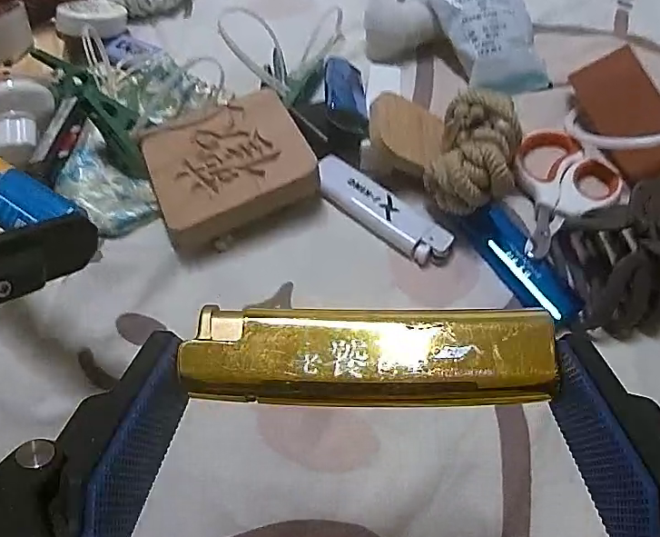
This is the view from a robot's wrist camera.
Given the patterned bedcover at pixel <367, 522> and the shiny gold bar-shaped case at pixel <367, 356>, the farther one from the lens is the patterned bedcover.
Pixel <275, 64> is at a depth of 31.2 centimeters.
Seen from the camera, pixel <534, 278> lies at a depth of 23.8 centimeters.
